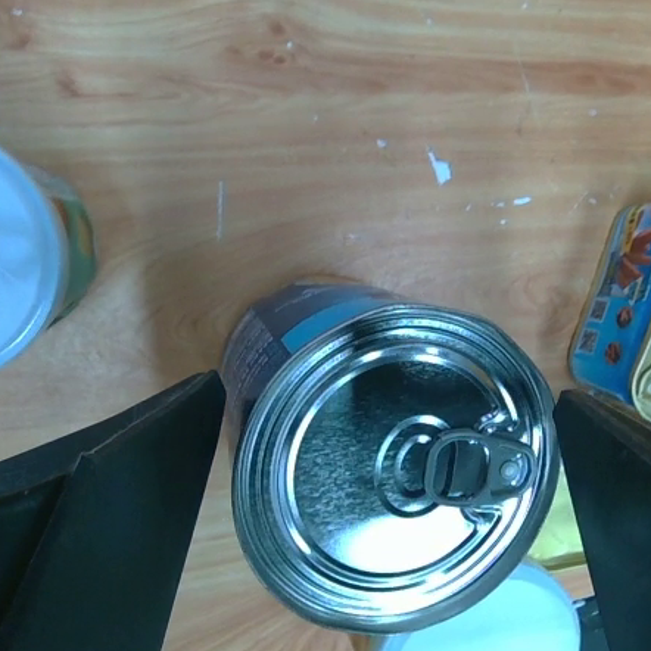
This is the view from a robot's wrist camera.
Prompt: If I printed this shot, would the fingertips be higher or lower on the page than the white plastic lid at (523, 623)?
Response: higher

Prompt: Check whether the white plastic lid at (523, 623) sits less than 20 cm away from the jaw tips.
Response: yes

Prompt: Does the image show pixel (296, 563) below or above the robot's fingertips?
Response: below

